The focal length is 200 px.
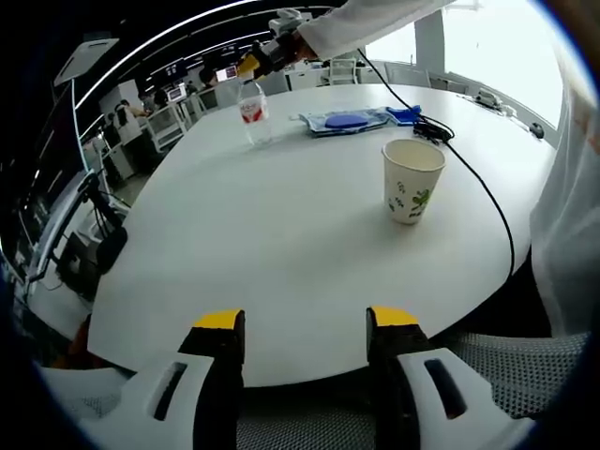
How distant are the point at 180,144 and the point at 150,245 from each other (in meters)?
0.51

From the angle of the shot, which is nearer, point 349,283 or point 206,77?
point 349,283

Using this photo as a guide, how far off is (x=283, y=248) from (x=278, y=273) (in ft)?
0.10

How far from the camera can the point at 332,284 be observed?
0.18 m

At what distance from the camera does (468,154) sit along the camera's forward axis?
0.31 metres

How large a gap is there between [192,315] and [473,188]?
1.425 ft

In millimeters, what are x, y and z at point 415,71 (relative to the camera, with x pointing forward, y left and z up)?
(1069, -899, 1238)

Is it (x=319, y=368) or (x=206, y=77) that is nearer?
(x=319, y=368)

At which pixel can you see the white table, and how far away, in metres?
[281, 233], 0.230 metres

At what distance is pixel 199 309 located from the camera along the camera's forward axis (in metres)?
0.17

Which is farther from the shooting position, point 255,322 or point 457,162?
point 457,162

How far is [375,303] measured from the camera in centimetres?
15.9

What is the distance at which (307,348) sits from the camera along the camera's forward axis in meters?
0.14

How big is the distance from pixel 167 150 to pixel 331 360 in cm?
303.1

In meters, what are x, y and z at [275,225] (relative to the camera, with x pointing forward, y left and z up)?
(0.240, 0.038, -0.003)

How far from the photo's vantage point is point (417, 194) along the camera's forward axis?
6.87 inches

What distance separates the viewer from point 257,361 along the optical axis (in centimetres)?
13.4

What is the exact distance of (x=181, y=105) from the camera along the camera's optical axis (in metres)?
2.52

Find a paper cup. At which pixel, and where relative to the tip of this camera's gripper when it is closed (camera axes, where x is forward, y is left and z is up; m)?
(410, 181), offset (0.042, -0.101, 0.090)
